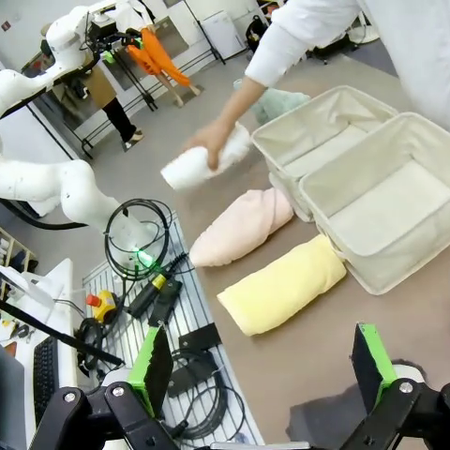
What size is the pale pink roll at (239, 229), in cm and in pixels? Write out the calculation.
Physical span: about 23.6 cm
Endpoints: (198, 266), (282, 192)
Span in the image = sqrt((282 - 198)^2 + (266 - 192)^2) = 112 px
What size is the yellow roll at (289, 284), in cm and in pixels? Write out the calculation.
Physical span: about 20.9 cm
Endpoints: (233, 318), (337, 256)
Span in the image = sqrt((337 - 233)^2 + (318 - 256)^2) = 121 px
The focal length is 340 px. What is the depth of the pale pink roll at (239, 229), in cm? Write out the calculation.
Distance from the camera = focal length * physical span / span in the image = 340 * 23.6 / 112 = 71.6 cm
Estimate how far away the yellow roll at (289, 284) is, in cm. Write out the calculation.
Distance from the camera = focal length * physical span / span in the image = 340 * 20.9 / 121 = 58.7 cm
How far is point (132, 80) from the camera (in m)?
3.901
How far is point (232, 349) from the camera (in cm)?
62.8
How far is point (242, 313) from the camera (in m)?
0.566
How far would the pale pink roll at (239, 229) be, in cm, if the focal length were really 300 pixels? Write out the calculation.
Distance from the camera = focal length * physical span / span in the image = 300 * 23.6 / 112 = 63.2 cm
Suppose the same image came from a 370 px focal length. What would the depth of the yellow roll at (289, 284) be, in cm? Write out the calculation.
Distance from the camera = focal length * physical span / span in the image = 370 * 20.9 / 121 = 63.9 cm
